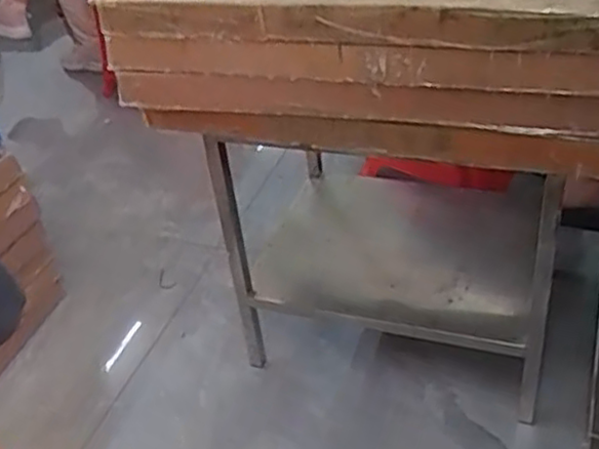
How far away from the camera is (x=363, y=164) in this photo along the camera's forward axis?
1485 mm

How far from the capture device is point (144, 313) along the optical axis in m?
1.46

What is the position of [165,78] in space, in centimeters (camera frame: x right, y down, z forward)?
(-17.0, -18.6, 92.1)

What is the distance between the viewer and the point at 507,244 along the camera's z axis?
1342 millimetres

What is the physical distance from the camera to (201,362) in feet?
4.43

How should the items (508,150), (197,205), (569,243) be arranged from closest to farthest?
(508,150) < (569,243) < (197,205)

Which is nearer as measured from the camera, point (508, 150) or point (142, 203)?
point (508, 150)

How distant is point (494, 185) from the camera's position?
53.92 inches

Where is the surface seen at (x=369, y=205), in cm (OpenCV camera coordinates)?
(14.1, -3.8, 145.6)

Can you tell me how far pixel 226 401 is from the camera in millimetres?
1271

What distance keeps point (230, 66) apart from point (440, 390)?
0.68 metres

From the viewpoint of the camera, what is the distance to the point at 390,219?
1.43m

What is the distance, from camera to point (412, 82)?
2.668ft

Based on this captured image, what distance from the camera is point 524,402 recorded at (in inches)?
46.25

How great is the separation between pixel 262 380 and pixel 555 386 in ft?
1.63

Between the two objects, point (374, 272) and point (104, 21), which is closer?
point (104, 21)

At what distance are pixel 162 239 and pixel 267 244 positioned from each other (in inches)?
11.10

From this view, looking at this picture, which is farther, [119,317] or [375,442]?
[119,317]

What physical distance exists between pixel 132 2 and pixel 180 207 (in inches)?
37.18

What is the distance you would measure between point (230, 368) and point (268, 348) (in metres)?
0.08

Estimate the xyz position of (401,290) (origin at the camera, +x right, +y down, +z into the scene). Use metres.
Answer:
(0.187, 0.121, 1.332)

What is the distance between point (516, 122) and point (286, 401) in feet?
2.12

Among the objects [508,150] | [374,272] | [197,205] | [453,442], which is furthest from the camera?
[197,205]
